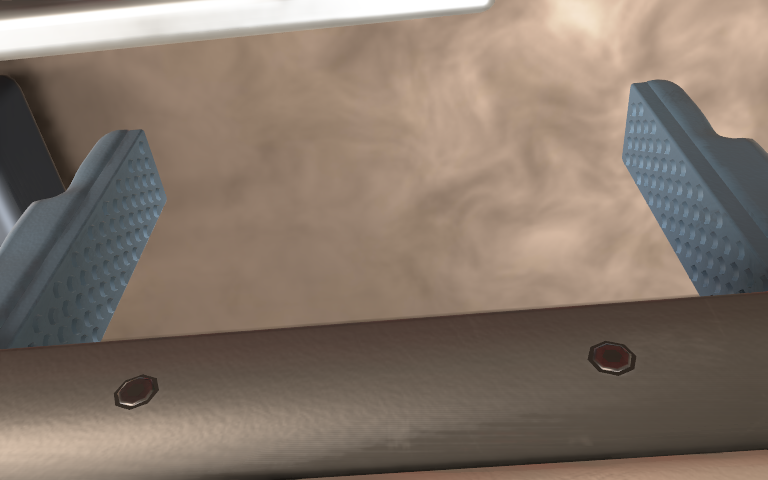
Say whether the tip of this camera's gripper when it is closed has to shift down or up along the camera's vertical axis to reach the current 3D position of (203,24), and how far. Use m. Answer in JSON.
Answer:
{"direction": "up", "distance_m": 0.039}

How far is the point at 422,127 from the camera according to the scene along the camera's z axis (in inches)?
16.35

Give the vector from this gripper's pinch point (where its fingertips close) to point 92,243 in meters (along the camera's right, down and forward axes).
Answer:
(-0.056, 0.023, -0.032)

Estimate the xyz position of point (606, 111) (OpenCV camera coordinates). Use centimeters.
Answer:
(13.3, -7.7, 41.0)

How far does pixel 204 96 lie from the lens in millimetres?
403

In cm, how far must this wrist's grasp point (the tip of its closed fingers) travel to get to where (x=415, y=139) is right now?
26.1

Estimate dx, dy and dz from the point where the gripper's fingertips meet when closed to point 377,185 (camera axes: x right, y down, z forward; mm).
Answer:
(-5, -12, 277)

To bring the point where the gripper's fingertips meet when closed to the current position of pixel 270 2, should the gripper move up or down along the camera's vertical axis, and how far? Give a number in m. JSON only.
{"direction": "up", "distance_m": 0.044}

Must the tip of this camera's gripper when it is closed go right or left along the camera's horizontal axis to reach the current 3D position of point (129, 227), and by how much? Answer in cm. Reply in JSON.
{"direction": "left", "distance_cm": 5.5}

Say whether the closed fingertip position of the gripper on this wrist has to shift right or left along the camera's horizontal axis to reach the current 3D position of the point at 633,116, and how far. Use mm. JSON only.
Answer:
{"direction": "right", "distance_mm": 55}

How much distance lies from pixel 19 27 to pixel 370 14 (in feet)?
0.331

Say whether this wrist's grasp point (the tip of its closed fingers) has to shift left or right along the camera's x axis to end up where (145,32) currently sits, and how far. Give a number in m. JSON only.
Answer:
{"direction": "left", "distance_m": 0.069}

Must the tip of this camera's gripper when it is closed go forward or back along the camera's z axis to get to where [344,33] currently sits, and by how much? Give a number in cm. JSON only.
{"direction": "forward", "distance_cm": 21.9}

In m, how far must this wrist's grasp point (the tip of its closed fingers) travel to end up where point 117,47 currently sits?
0.095

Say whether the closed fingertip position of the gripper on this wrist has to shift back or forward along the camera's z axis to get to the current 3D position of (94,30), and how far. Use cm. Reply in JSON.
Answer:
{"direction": "forward", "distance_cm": 3.5}

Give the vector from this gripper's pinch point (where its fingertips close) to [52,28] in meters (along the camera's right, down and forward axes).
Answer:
(-0.096, -0.038, 0.035)

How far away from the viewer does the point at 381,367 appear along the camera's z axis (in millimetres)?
73

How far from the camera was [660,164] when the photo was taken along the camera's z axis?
136 millimetres
